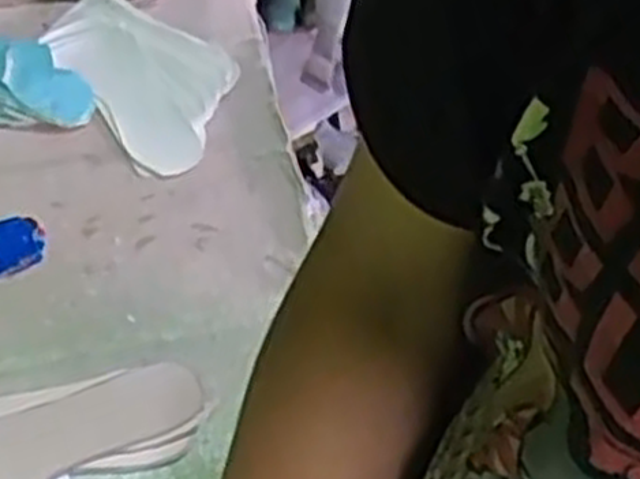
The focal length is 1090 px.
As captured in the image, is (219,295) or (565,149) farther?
(219,295)

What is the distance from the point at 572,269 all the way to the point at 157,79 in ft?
2.308

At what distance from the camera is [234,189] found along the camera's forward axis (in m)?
0.874

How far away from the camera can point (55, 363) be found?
779mm

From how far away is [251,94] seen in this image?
0.932m

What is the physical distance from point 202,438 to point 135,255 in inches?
6.32

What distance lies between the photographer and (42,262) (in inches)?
32.45

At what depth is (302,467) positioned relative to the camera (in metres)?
0.456

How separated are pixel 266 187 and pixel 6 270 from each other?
21.3 centimetres

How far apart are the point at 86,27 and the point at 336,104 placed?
884 millimetres

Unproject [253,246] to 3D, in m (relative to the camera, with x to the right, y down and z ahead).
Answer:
(-0.052, 0.005, 0.847)

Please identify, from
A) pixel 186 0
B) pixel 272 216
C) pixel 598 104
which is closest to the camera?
pixel 598 104

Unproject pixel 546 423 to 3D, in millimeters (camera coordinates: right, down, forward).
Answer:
(69, 56, 345)

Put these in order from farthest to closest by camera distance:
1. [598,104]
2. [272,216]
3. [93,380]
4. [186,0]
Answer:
[186,0] → [272,216] → [93,380] → [598,104]

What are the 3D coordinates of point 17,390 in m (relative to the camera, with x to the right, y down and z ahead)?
(-0.211, 0.105, 0.761)

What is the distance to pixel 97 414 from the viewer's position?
0.766 m

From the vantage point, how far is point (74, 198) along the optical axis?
2.813 feet

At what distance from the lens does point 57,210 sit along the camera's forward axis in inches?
33.42

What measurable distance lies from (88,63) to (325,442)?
1.868 ft

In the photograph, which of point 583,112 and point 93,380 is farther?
point 93,380

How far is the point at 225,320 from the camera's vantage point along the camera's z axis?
2.673 ft

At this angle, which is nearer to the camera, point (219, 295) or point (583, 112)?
point (583, 112)
